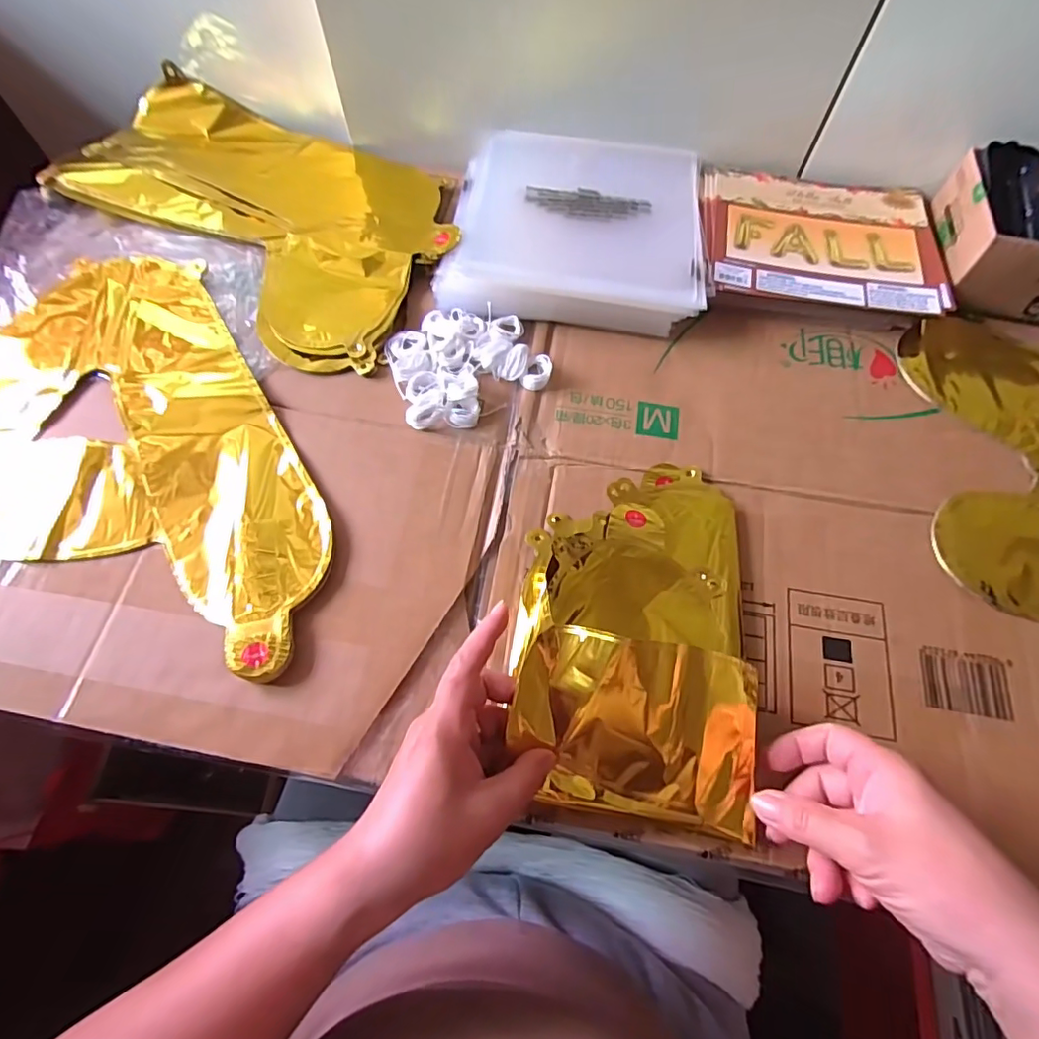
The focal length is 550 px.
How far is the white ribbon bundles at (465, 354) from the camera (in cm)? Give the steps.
Edges: (389, 369), (553, 369)
Real span ≈ 13.4 cm
Apparent span = 553 - 389 = 164 px
Depth = focal length × real span / apparent span = 550 × 13.4 / 164 = 44.9 cm
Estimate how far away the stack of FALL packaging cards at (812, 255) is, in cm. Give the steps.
Edges: (704, 236), (943, 263)
Real span ≈ 22.2 cm
Apparent span = √((943 - 704)² + (263 - 236)²) = 241 px
Depth = focal length × real span / apparent span = 550 × 22.2 / 241 = 50.7 cm
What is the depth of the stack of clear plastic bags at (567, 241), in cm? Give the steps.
Edges: (432, 285), (706, 285)
Real span ≈ 25.3 cm
Apparent span = 706 - 432 = 274 px
Depth = focal length × real span / apparent span = 550 × 25.3 / 274 = 50.8 cm
